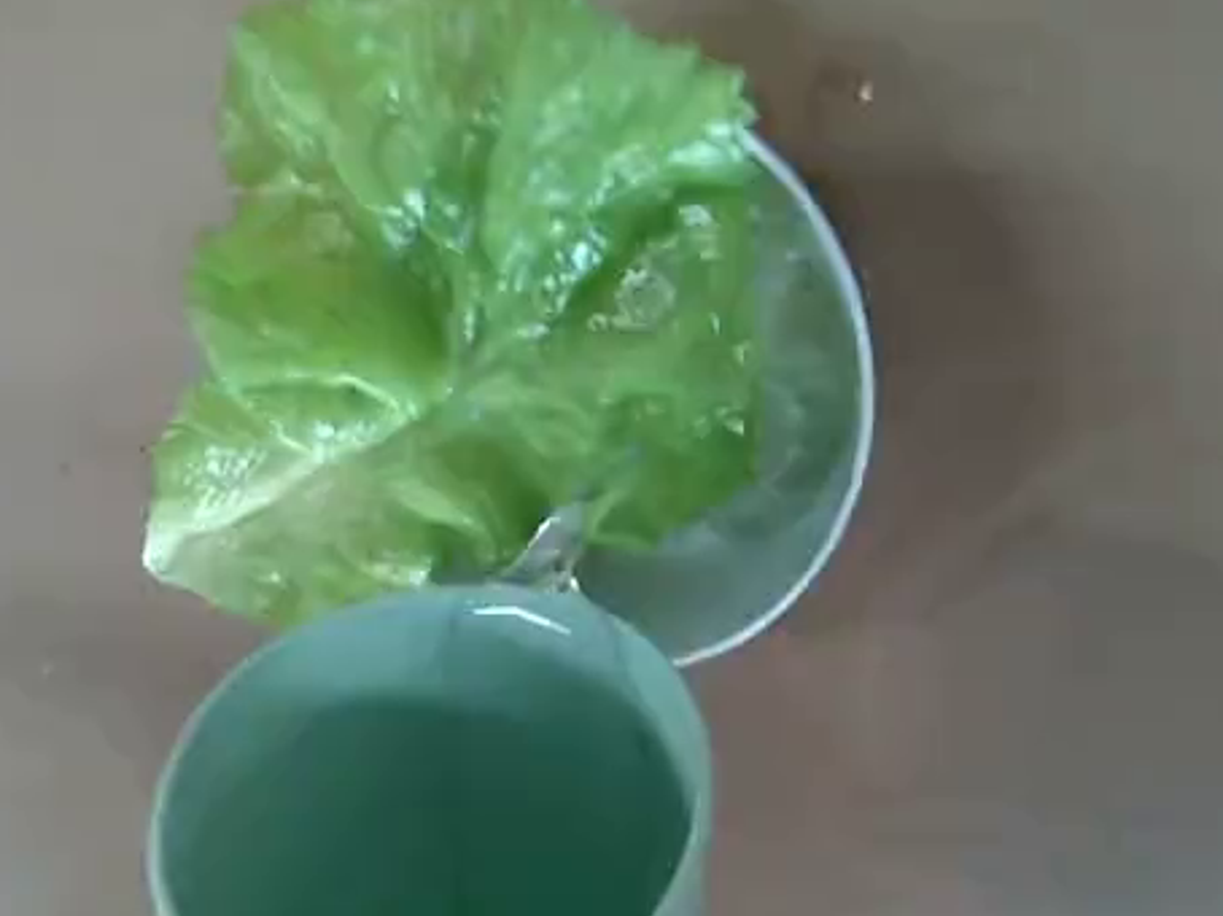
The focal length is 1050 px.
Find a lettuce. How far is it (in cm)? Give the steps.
Pixel: (461, 270)
Opposite edges: (189, 285), (755, 285)
Apparent span = 755 - 189 = 566 px
Real span: about 10.8 cm
Distance from the camera = focal length * real span / apparent span = 1050 * 10.8 / 566 = 20.0 cm
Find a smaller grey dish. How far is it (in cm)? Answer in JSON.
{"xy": [812, 448], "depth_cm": 19.4}
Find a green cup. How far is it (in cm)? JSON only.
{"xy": [435, 876], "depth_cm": 17.2}
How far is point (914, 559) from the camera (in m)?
0.234
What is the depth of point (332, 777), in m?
0.155
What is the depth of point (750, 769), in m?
0.274
